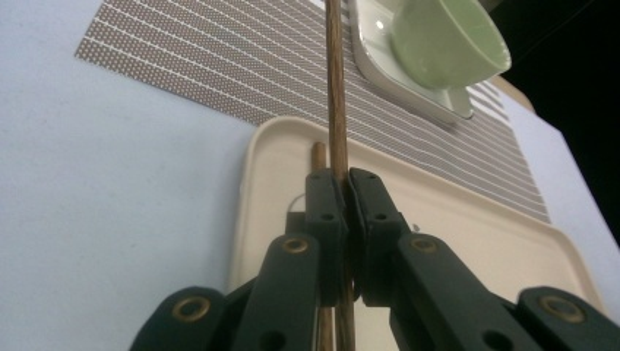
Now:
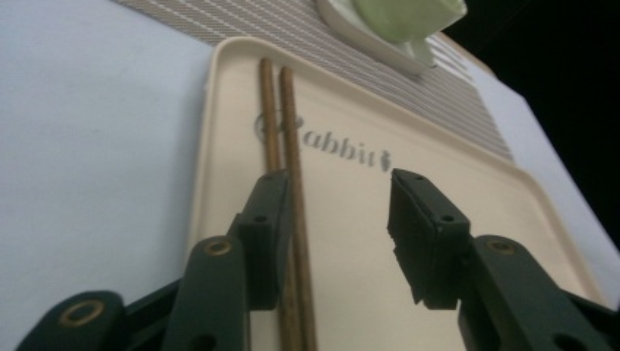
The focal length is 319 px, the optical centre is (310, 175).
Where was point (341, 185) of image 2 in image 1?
hidden
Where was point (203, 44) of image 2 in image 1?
[245, 124]
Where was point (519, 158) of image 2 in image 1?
[553, 209]
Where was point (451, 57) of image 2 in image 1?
[488, 95]
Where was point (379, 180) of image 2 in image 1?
hidden
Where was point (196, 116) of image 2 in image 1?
[230, 212]
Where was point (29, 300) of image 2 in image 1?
out of view
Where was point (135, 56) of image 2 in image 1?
[173, 148]
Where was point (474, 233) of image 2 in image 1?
hidden
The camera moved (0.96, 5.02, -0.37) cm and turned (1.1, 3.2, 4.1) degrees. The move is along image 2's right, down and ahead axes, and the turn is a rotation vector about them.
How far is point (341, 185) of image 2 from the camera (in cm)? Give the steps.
Same point in image 1: hidden, so can't triangulate
Depth ≈ 18.1 cm
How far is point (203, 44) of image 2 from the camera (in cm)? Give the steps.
Same point in image 1: (245, 124)
Lens distortion: small
Without the rotation = (245, 124) rotated by (-1.1, -3.2, -4.1) degrees = (223, 135)
Shift in y = 135 − 44 = 91 px
Pixels from centre = 135 − 175 = -40 px
Depth = (focal length × move down − pixels from centre × move ahead) ÷ shift = (319 × 5.02 − (-40) × (-0.37)) ÷ 91 = (1601.38 − 14.8) ÷ 91 = 1586.58 ÷ 91 = 17.4 cm
